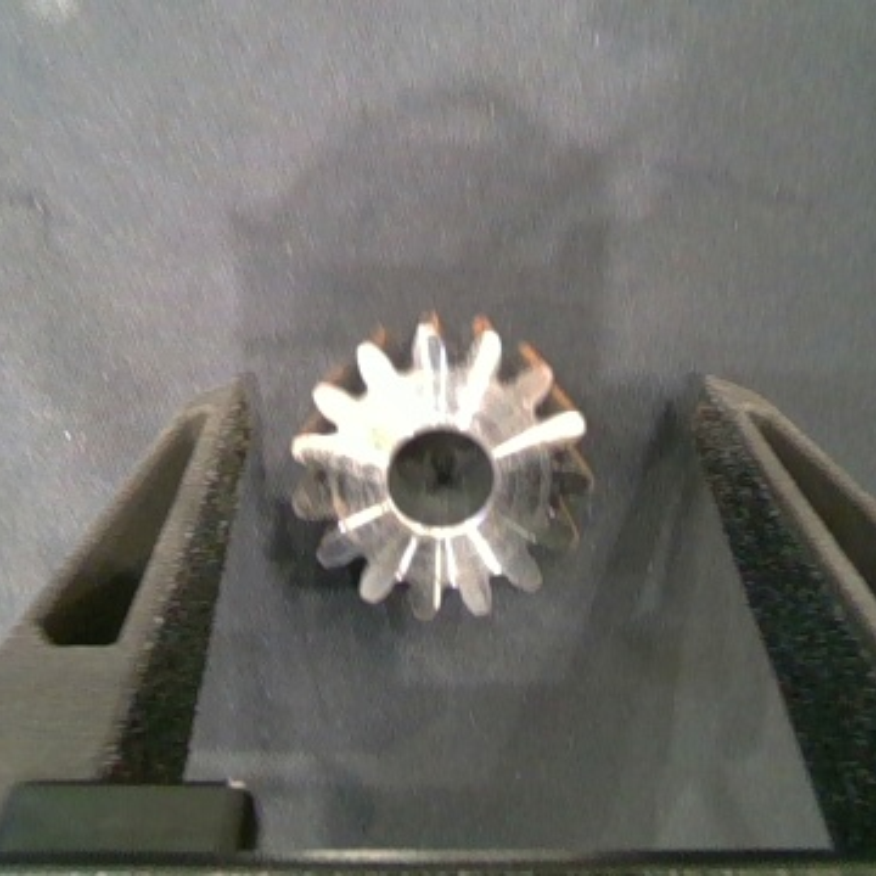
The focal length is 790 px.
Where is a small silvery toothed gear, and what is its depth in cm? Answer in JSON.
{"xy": [431, 448], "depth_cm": 11.5}
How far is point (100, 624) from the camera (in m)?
0.09
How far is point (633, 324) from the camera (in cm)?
12.8
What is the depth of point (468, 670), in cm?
14.5
